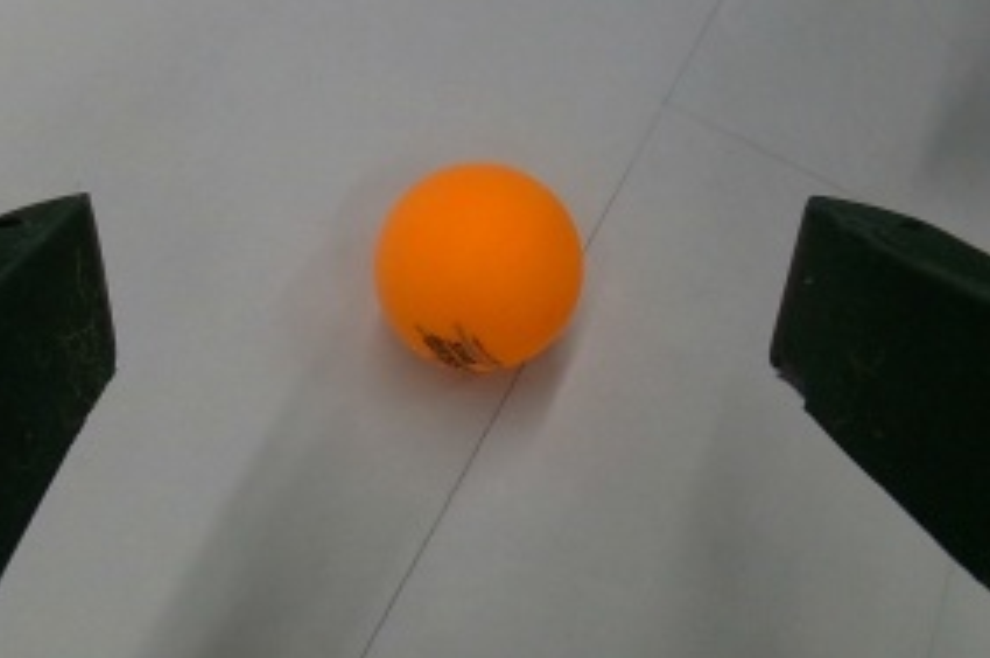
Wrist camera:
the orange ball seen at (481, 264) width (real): 4 centimetres.
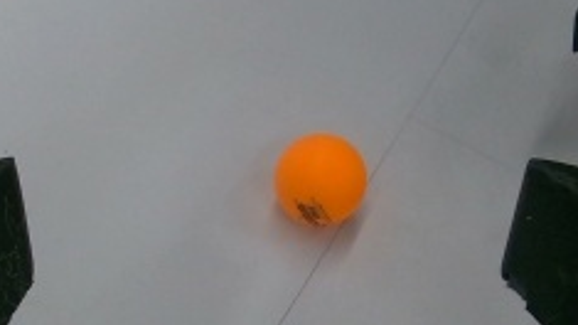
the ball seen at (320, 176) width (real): 4 centimetres.
